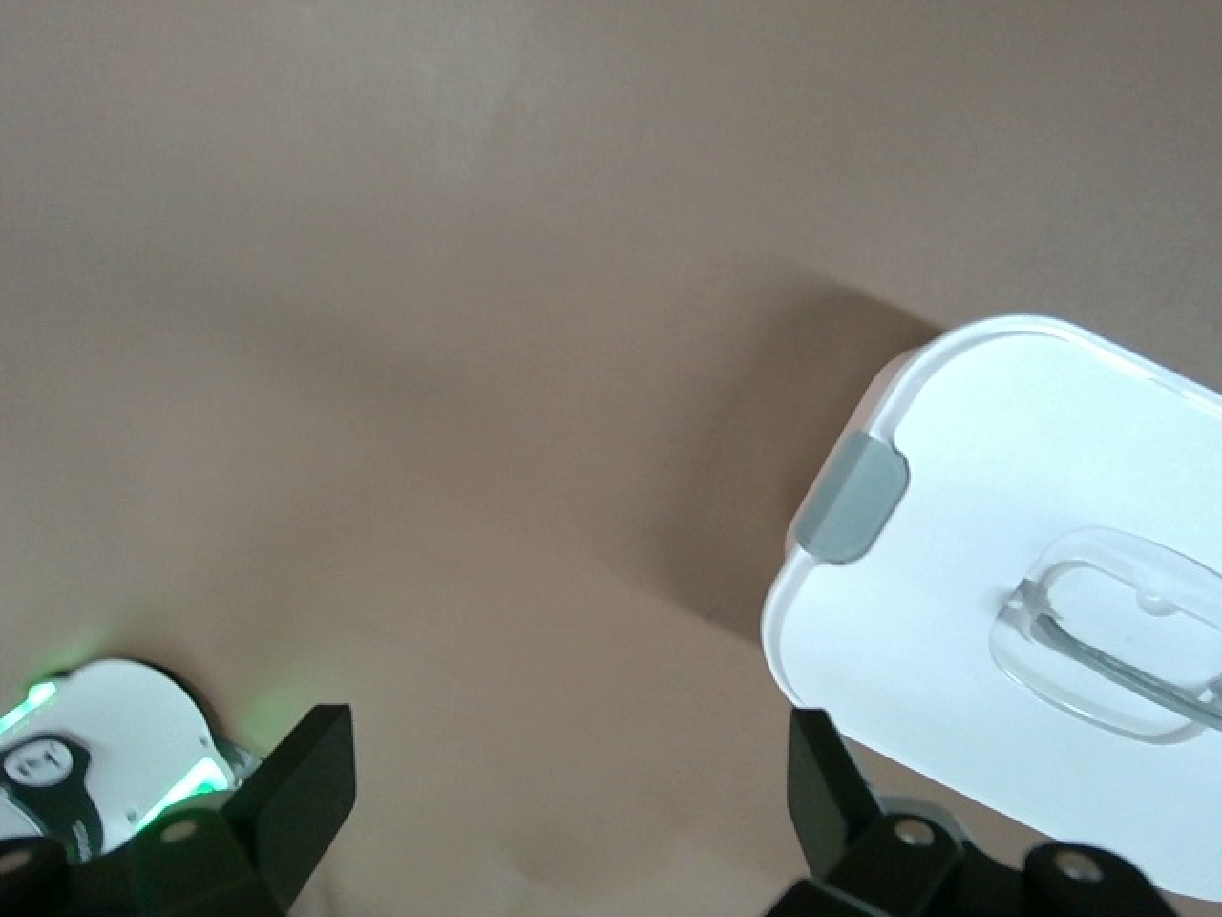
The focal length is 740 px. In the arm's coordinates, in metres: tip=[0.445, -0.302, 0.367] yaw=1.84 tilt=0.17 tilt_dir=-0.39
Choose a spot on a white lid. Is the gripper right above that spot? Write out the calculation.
White lid: pixel (995, 600)
Going straight down, the gripper lands at: (658, 435)
Gap right in the picture ≈ 0.178 m
Gap up in the picture ≈ -0.057 m
Picture right, in the arm's axes = (cos(yaw), sin(yaw)) = (cos(1.84), sin(1.84)) = (-0.266, 0.964)
Picture up, in the arm's axes = (-sin(yaw), cos(yaw)) = (-0.964, -0.266)
Move = gap right × picture right + gap up × picture up = 0.178 × (-0.266, 0.964) + (-0.057) × (-0.964, -0.266) = (0.008, 0.187) m
Goal = tip + move = (0.445, -0.302) + (0.008, 0.187) = (0.453, -0.115) m
Length of the move = √(0.008² + 0.187²) = 0.187 m
Lined up (within 0.02 m)? 0.187 ≥ 0.02, so no
